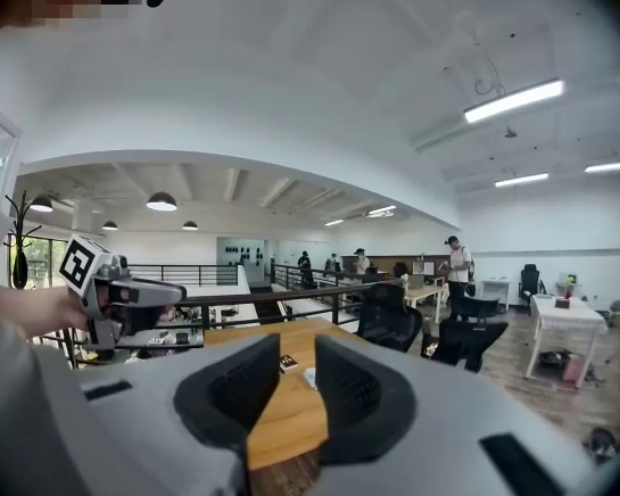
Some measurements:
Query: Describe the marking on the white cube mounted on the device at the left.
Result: It has a black-and-white square pattern that looks like a fiducial marker.
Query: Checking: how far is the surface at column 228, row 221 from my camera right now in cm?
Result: 628cm
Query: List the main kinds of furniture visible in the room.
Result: Wooden table, desks, black office chairs
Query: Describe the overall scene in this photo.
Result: A gripper's dark jaws point toward a wooden table in a bright, open upper-level workspace with white walls and a sloped ceiling. A hand on the left holds another gripper-like device near a dark railing. Desks, black office chairs and several people are in the background.
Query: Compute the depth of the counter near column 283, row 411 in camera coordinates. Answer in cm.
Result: 47cm
